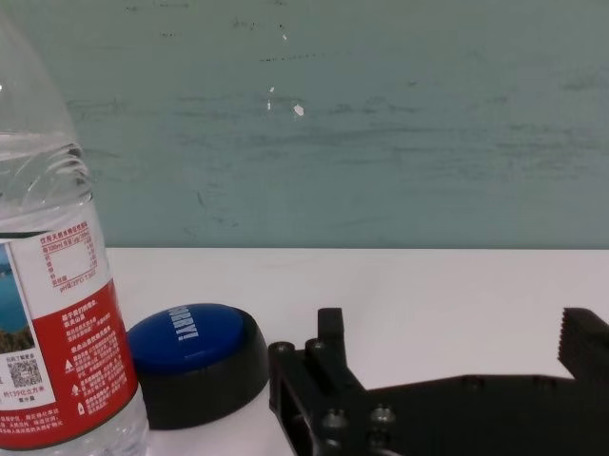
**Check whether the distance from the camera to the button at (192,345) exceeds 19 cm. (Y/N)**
Y

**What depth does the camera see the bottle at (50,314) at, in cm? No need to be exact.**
Roughly 21 cm

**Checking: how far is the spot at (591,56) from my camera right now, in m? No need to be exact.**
Roughly 0.41 m

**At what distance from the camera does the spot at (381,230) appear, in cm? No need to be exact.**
Roughly 50 cm

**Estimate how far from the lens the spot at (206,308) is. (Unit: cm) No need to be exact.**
Roughly 33 cm

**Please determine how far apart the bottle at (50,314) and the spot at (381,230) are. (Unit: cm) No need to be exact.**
Roughly 33 cm

